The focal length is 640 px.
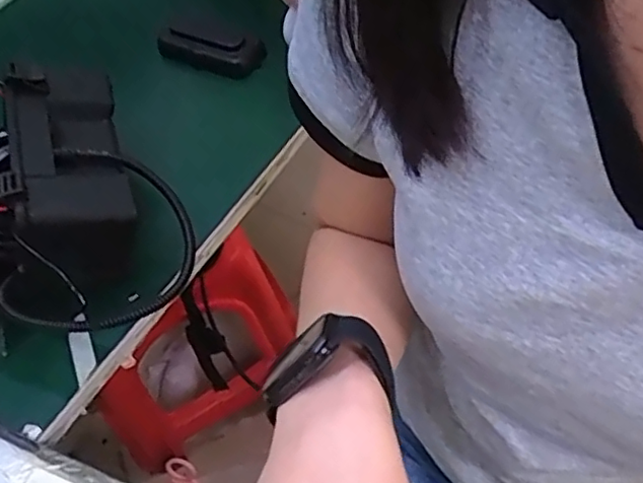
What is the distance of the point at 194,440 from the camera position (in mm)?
1082

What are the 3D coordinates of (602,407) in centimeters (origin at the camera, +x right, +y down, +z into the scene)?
(12.5, 7.4, 28.6)

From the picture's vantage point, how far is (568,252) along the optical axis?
0.25 meters

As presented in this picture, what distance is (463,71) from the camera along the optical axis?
10.05 inches

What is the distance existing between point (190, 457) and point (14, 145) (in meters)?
0.76

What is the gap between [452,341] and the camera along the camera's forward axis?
318 mm

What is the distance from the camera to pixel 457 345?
317mm

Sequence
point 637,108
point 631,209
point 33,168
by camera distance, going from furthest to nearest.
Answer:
point 33,168 → point 631,209 → point 637,108

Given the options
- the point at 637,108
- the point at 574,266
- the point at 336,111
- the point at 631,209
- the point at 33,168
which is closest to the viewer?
the point at 637,108

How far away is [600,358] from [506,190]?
0.272 feet

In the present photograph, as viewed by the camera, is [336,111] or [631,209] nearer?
[631,209]

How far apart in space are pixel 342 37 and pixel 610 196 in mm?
128

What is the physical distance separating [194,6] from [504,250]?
52.6 cm

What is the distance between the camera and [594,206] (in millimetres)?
236

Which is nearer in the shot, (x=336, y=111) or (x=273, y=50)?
(x=336, y=111)

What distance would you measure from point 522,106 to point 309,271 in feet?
0.70

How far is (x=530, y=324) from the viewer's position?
0.918 feet

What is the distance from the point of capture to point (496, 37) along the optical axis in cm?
23.3

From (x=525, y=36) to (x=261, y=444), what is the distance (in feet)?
3.34

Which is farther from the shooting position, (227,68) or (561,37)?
(227,68)

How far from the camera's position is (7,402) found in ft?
1.51

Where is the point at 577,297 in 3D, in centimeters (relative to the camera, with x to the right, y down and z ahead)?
(10.2, 2.2, 25.7)

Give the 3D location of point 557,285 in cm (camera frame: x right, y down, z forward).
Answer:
(9.5, 1.8, 26.0)
